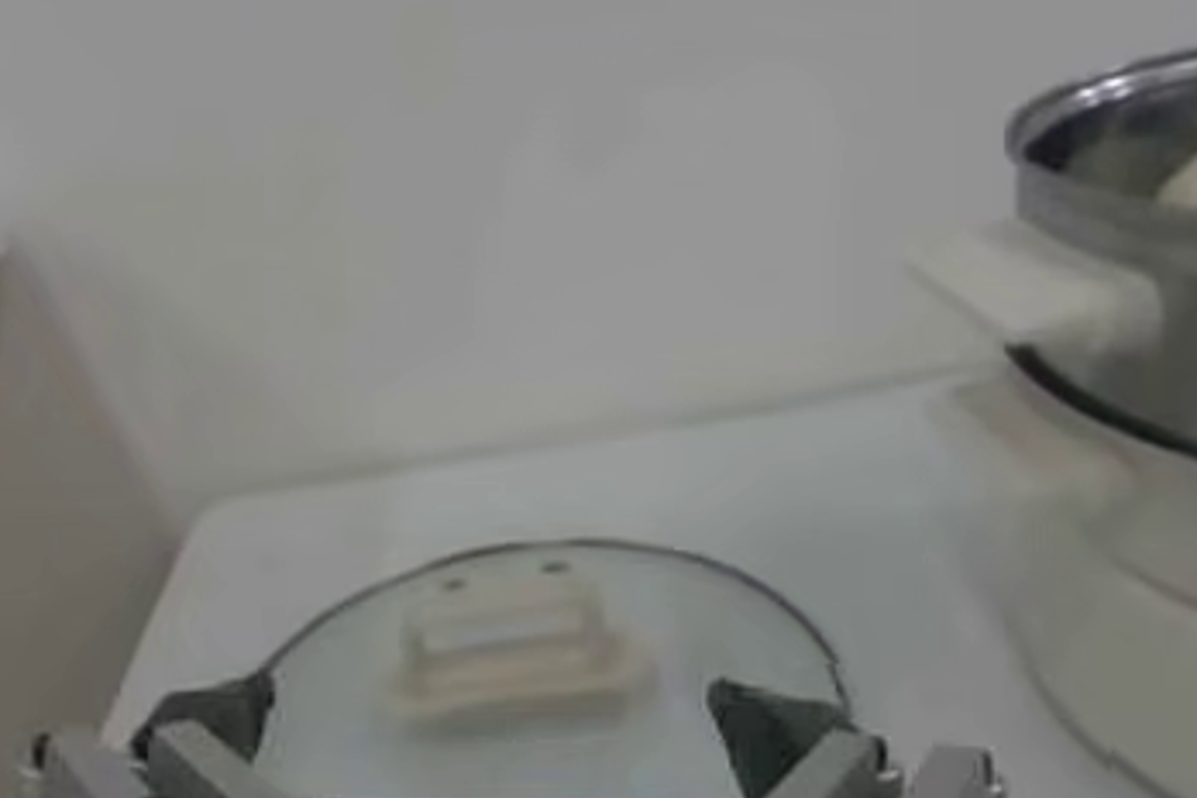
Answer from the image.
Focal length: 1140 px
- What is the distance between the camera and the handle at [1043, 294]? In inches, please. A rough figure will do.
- 13 in.
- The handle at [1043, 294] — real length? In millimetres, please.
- 72 mm.
